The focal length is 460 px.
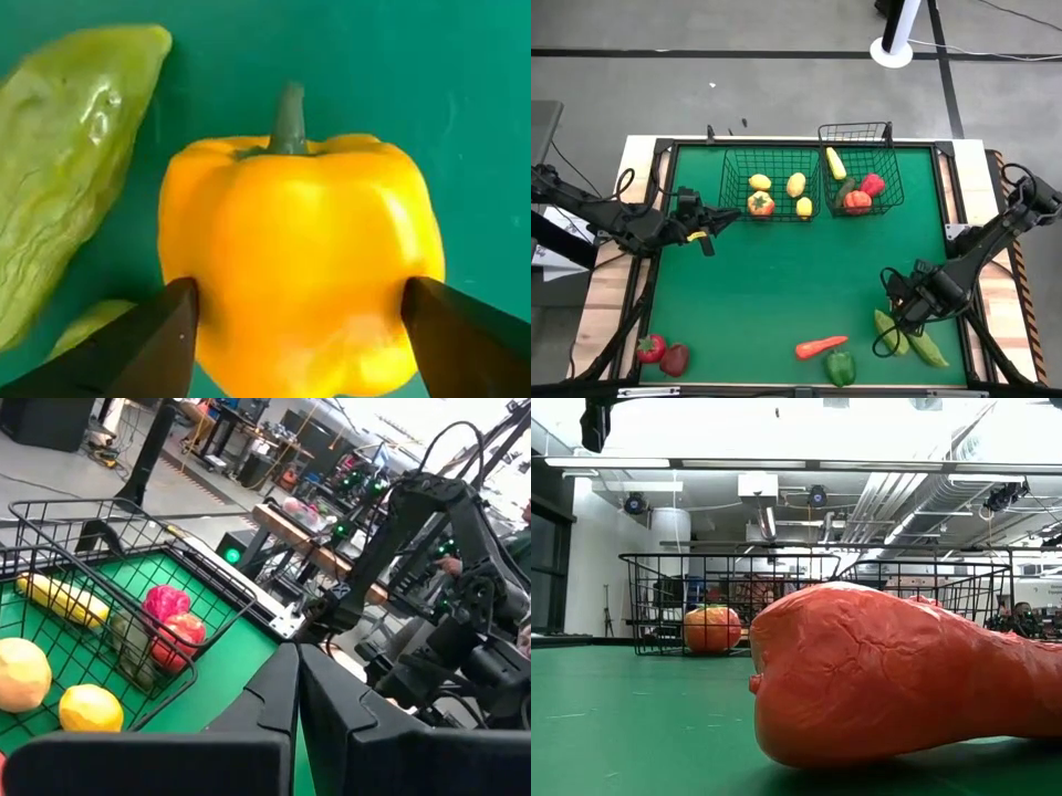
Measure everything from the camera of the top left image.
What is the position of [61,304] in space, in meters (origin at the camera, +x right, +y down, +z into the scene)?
(-0.075, 0.039, 0.169)

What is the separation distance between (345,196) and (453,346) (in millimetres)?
36

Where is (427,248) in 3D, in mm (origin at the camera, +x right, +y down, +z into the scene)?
(37, 11, 105)

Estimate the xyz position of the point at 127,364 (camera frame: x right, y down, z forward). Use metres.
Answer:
(-0.019, 0.023, 0.064)

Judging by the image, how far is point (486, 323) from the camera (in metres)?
0.079

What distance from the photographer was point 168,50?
14.4 cm

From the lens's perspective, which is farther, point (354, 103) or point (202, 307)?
point (354, 103)

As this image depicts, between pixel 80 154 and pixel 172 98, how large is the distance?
4.2 centimetres

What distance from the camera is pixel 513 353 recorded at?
6.8cm

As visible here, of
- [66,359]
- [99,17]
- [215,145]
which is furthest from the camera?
[99,17]

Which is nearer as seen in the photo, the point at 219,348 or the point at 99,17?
the point at 219,348

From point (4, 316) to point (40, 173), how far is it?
1.62 inches

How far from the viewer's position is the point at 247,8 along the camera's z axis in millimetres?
147

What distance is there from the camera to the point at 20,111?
116 millimetres

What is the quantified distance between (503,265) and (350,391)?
98 millimetres

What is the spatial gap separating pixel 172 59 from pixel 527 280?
153 millimetres

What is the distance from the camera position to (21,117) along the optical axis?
0.380 feet

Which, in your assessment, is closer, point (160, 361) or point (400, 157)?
point (160, 361)

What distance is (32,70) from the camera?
0.118 metres

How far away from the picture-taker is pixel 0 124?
114 millimetres

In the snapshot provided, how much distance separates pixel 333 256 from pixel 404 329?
2.7 centimetres

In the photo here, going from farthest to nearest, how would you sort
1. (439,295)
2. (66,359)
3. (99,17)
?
1. (99,17)
2. (439,295)
3. (66,359)

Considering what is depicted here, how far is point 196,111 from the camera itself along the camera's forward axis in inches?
6.08
